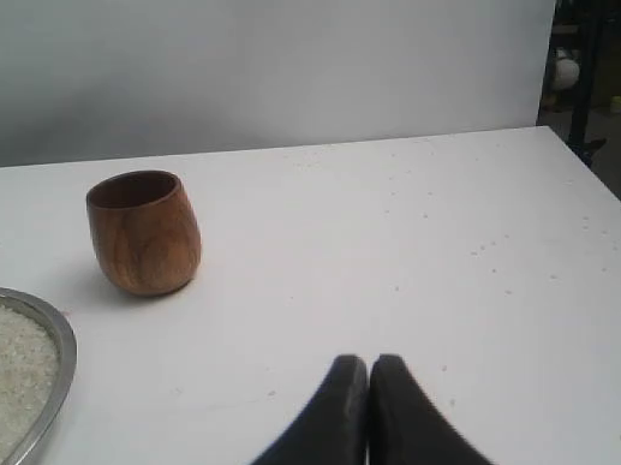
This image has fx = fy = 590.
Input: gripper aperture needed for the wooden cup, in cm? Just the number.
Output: 7.3
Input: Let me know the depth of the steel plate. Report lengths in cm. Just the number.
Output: 32.5
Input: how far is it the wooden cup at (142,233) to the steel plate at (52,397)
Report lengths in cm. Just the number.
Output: 12.8
